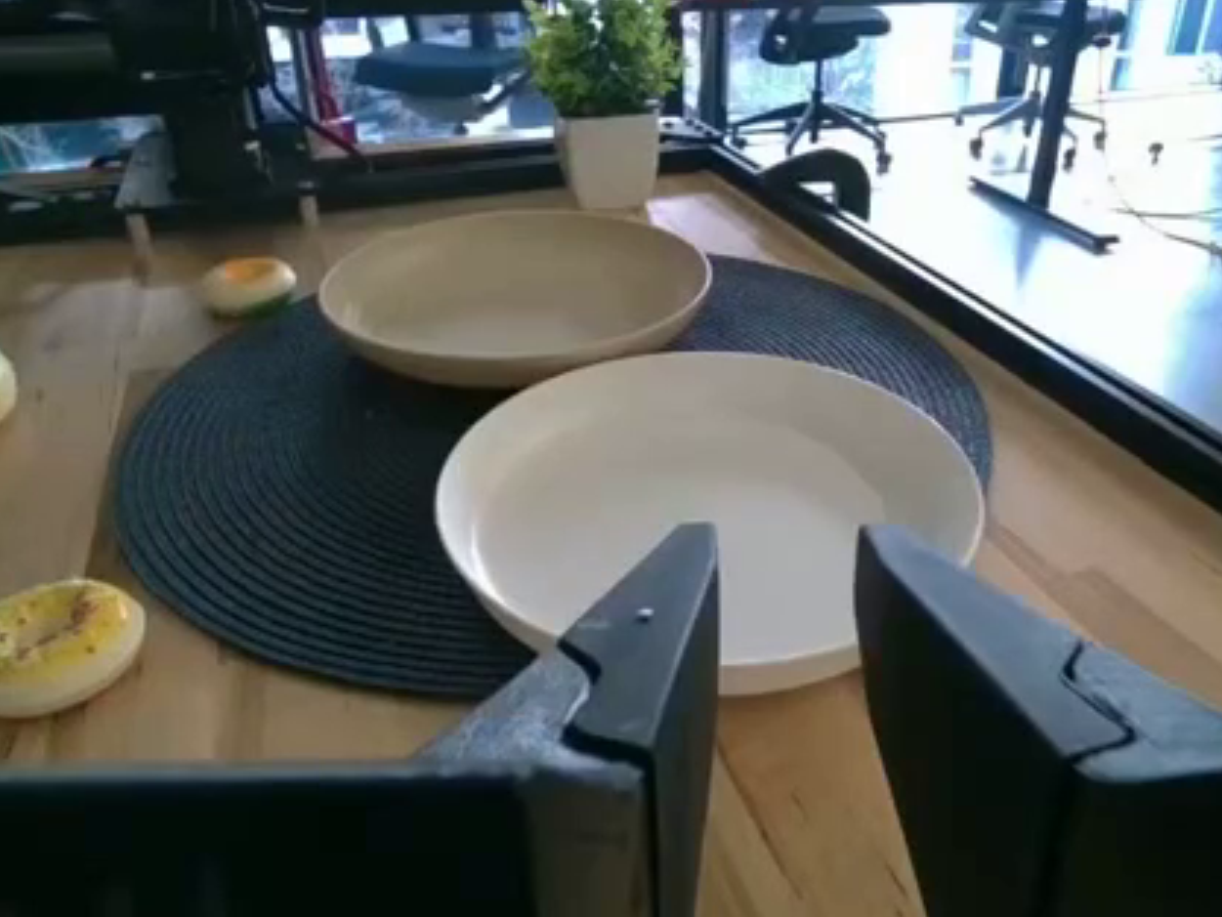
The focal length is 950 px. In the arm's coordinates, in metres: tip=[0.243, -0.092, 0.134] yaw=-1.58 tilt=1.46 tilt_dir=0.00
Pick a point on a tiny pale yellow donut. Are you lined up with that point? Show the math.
Tiny pale yellow donut: at (54, 643)
Spot straight below the gripper: below the picture
Offset right in the picture ≈ -0.207 m
Offset up in the picture ≈ 0.124 m
Picture right, in the arm's axes = (cos(yaw), sin(yaw)) = (cos(-1.58), sin(-1.58)) = (-0.009, -1.000)
Picture up, in the arm's axes = (-sin(yaw), cos(yaw)) = (1.000, -0.009)
Move = offset right × picture right + offset up × picture up = -0.207 × (-0.009, -1.000) + 0.124 × (1.000, -0.009) = (0.126, 0.206) m
Target = tip + move = (0.243, -0.092) + (0.126, 0.206) = (0.369, 0.114) m
Length of the move = √(0.126² + 0.206²) = 0.241 m
Lined up (within 0.02 m)? 0.241 ≥ 0.02, so no
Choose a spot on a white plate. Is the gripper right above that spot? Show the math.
White plate: at (490, 297)
Spot straight below the gripper: below the picture
Offset right in the picture ≈ -0.138 m
Offset up in the picture ≈ 0.406 m
Picture right, in the arm's axes = (cos(yaw), sin(yaw)) = (cos(-1.58), sin(-1.58)) = (-0.009, -1.000)
Picture up, in the arm's axes = (-sin(yaw), cos(yaw)) = (1.000, -0.009)
Move = offset right × picture right + offset up × picture up = -0.138 × (-0.009, -1.000) + 0.406 × (1.000, -0.009) = (0.407, 0.134) m
Target = tip + move = (0.243, -0.092) + (0.407, 0.134) = (0.650, 0.042) m
Length of the move = √(0.407² + 0.134²) = 0.428 m
Lined up (within 0.02 m)? 0.428 ≥ 0.02, so no
